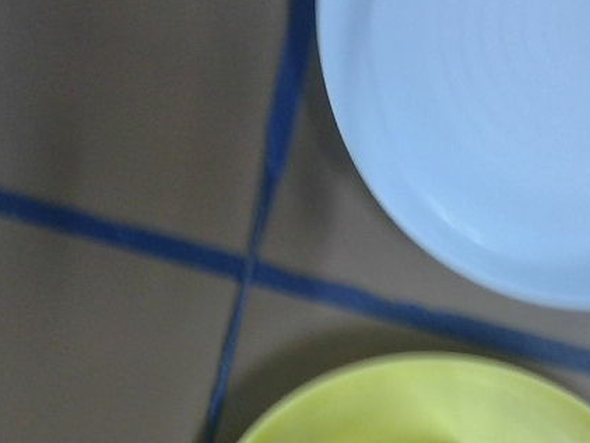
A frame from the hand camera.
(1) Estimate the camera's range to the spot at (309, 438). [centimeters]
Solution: 26.7 centimetres
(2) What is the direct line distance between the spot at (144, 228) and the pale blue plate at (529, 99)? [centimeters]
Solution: 15.9 centimetres
